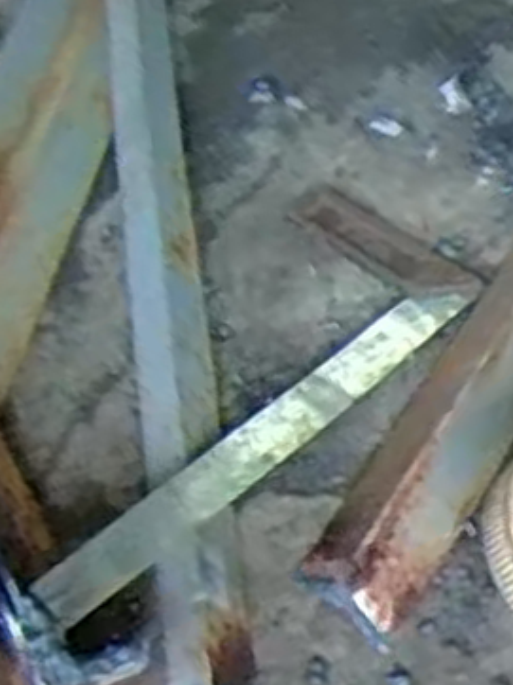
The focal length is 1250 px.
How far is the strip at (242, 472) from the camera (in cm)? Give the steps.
Edges: (45, 611), (458, 292)
Physical size ≈ 22.8 cm
Size in the image = √((458 - 45)² + (611 - 292)²) = 522 px
Depth = focal length · physical size / size in the image = 1250 · 22.8 / 522 = 54.6 cm
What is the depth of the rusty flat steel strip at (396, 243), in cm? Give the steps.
Edges: (312, 191), (476, 290)
Physical size ≈ 9.9 cm
Size in the image = √((476 - 312)² + (290 - 191)²) = 192 px
Depth = focal length · physical size / size in the image = 1250 · 9.9 / 192 = 64.5 cm
